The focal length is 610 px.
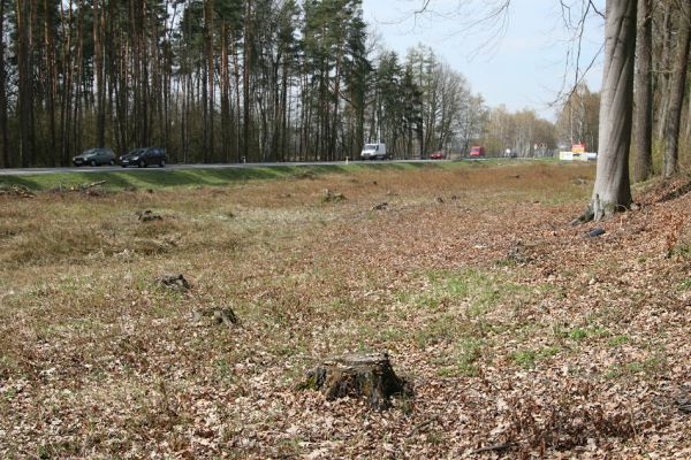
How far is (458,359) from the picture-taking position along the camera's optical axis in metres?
7.94

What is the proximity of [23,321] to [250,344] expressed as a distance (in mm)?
4077

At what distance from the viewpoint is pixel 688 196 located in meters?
14.4

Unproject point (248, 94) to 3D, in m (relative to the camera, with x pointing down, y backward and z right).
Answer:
(-12.47, -56.19, -8.97)

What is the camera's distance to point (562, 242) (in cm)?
1286

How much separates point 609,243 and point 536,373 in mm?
5777

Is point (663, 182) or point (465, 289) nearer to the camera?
point (465, 289)

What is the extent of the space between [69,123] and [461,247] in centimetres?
4249

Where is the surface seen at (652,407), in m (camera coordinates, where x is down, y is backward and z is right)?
(1.67, -5.73, 2.88)

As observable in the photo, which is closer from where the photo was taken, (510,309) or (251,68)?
(510,309)

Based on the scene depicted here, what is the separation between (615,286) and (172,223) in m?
16.3

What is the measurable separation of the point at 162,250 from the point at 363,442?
13009 millimetres

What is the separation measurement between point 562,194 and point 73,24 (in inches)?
1575

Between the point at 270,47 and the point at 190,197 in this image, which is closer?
the point at 190,197

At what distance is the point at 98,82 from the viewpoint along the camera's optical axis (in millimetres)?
42656

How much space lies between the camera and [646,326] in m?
7.75

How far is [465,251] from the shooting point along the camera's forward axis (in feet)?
46.6

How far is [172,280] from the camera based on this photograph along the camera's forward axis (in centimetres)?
1266

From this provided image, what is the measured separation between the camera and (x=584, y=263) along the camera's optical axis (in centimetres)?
1086

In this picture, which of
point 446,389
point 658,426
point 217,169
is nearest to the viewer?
point 658,426

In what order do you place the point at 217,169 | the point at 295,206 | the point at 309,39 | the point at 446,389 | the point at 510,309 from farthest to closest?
the point at 309,39, the point at 217,169, the point at 295,206, the point at 510,309, the point at 446,389

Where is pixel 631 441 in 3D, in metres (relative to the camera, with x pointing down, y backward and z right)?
(1.82, -5.26, 2.47)

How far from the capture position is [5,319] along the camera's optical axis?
10422mm
